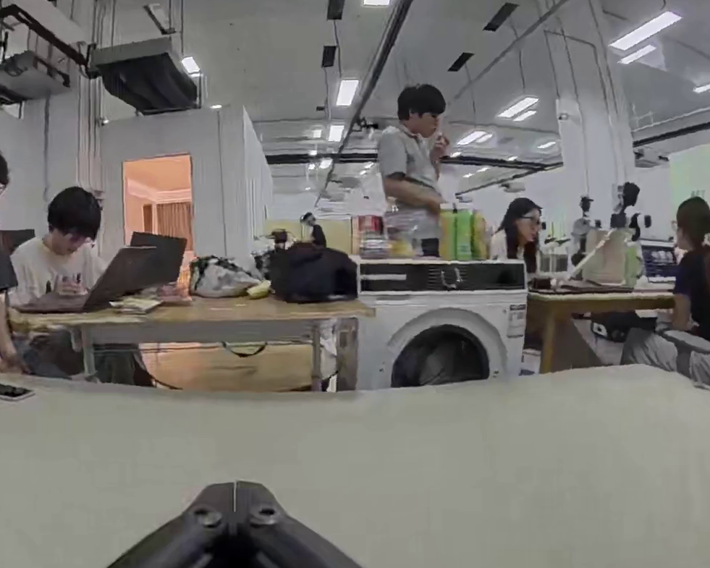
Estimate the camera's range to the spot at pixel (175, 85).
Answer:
I'd estimate 4.84 meters.
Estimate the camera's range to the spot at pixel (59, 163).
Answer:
I'd estimate 4.62 meters.
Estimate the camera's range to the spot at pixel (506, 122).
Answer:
I'd estimate 8.04 meters.
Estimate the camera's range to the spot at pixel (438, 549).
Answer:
I'd estimate 0.39 meters.
